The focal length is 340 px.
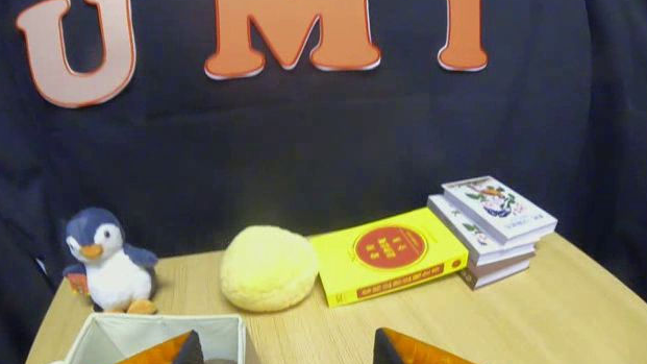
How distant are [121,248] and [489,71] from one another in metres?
0.921

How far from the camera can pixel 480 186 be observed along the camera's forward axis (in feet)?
2.506

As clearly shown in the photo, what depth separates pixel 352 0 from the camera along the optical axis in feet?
1.970

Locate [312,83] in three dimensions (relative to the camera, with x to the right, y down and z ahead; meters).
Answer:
(-0.020, -0.228, 0.669)

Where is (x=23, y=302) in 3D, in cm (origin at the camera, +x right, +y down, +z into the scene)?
(-82.6, 37.9, 61.4)

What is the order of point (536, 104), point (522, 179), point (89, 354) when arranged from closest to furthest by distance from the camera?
point (89, 354) → point (536, 104) → point (522, 179)

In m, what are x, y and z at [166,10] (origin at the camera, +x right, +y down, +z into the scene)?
(-0.293, -0.388, 0.535)

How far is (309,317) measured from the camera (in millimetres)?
507

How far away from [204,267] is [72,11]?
2.252 ft

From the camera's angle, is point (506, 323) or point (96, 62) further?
point (96, 62)

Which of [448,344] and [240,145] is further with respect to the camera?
[240,145]

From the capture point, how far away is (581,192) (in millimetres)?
985

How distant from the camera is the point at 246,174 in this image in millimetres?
723

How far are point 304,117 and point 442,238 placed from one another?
0.387 m

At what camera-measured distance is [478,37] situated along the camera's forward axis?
27.78 inches

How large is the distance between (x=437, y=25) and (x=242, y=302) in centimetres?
75.3

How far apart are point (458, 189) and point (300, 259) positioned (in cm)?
44.2

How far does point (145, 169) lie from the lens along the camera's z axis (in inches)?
26.43

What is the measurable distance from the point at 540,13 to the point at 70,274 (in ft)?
4.343

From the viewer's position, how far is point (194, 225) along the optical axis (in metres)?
0.751

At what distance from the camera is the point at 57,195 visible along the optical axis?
0.668 m

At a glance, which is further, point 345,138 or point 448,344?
point 345,138

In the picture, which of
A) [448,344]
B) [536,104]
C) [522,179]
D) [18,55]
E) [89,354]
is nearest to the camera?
[89,354]
